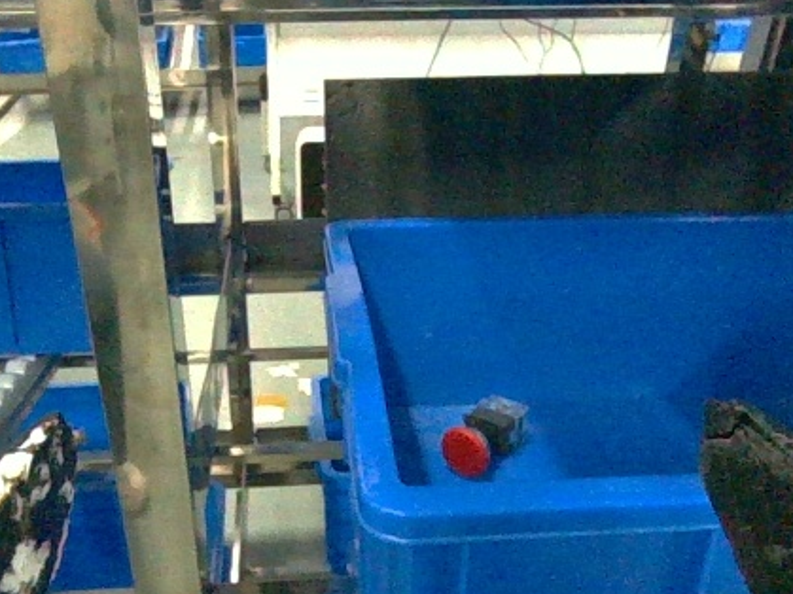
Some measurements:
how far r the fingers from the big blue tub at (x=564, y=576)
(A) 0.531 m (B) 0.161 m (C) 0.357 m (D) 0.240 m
D
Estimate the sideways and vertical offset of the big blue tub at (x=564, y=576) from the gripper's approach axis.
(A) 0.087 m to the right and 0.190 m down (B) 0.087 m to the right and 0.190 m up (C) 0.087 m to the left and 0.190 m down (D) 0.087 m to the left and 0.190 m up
A
